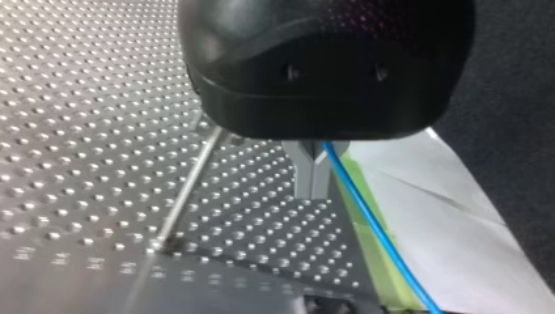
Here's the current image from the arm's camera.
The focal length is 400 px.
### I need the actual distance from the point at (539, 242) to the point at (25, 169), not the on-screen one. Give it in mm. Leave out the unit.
645

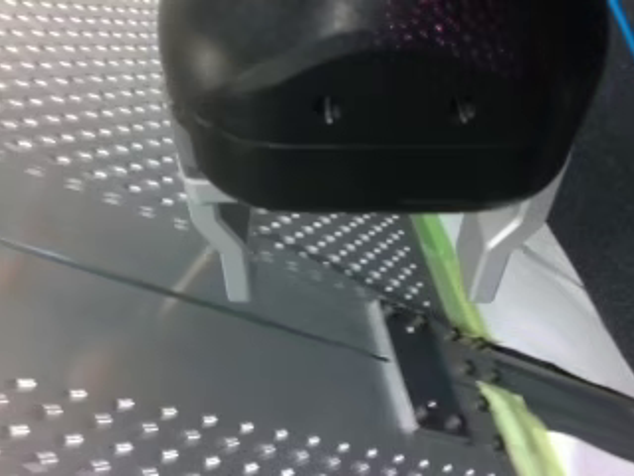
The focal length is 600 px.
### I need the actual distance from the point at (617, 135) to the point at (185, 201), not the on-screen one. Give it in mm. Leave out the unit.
712

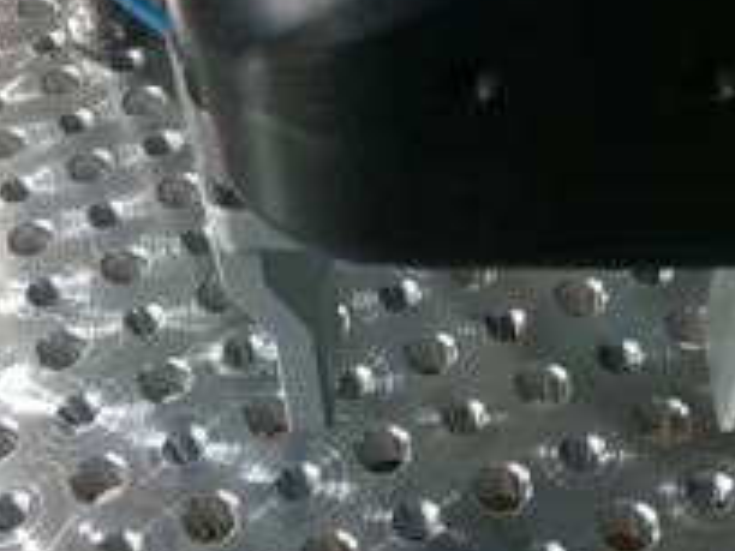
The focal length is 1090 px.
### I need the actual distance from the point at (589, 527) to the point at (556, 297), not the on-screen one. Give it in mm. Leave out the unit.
45

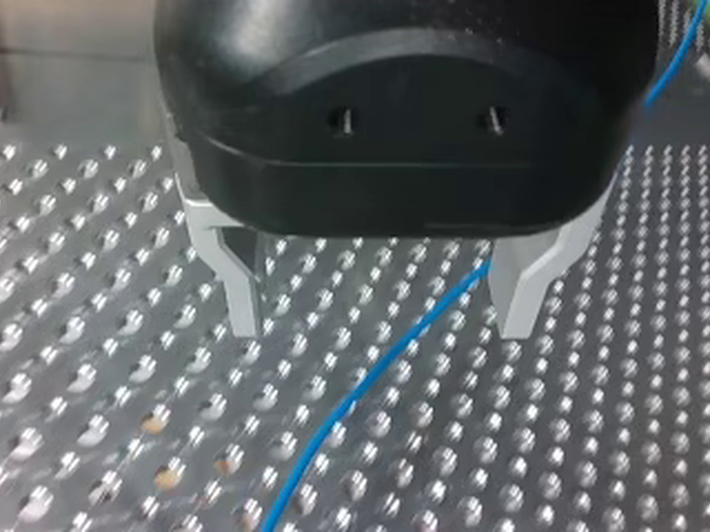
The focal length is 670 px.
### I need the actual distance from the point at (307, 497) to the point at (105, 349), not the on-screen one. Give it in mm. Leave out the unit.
87

